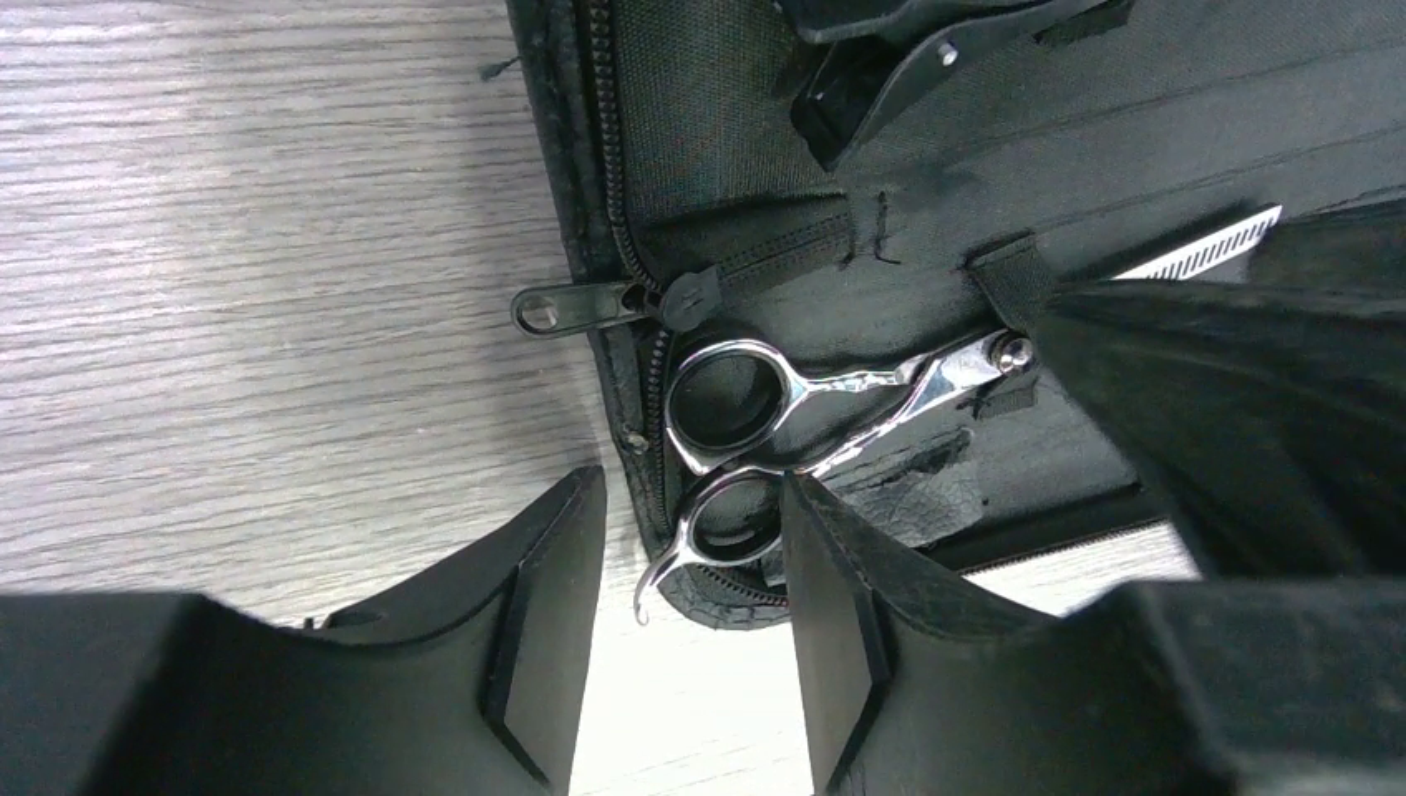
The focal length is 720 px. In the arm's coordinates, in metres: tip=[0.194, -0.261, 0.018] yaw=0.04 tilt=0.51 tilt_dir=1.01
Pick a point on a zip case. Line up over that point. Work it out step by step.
Zip case: pixel (730, 133)
Going straight down, the gripper lands at: (687, 487)
Error right in the picture ≈ 0.007 m
Error up in the picture ≈ 0.070 m
Picture right, in the arm's axes = (cos(yaw), sin(yaw)) = (cos(0.04), sin(0.04)) = (0.999, 0.040)
Picture up, in the arm's axes = (-sin(yaw), cos(yaw)) = (-0.040, 0.999)
Move = error right × picture right + error up × picture up = 0.007 × (0.999, 0.040) + 0.070 × (-0.040, 0.999) = (0.004, 0.070) m
Goal = tip + move = (0.194, -0.261) + (0.004, 0.070) = (0.198, -0.191) m
Length of the move = √(0.004² + 0.070²) = 0.070 m
Lined up to begin with (within 0.02 m)? 0.070 ≥ 0.02, so no
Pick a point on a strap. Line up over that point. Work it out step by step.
Strap: pixel (1015, 282)
Going straight down, the gripper lands at: (687, 487)
Error right in the picture ≈ 0.069 m
Error up in the picture ≈ 0.039 m
Picture right, in the arm's axes = (cos(yaw), sin(yaw)) = (cos(0.04), sin(0.04)) = (0.999, 0.040)
Picture up, in the arm's axes = (-sin(yaw), cos(yaw)) = (-0.040, 0.999)
Move = error right × picture right + error up × picture up = 0.069 × (0.999, 0.040) + 0.039 × (-0.040, 0.999) = (0.067, 0.042) m
Goal = tip + move = (0.194, -0.261) + (0.067, 0.042) = (0.261, -0.219) m
Length of the move = √(0.067² + 0.042²) = 0.079 m
Lined up to begin with (within 0.02 m)? 0.079 ≥ 0.02, so no
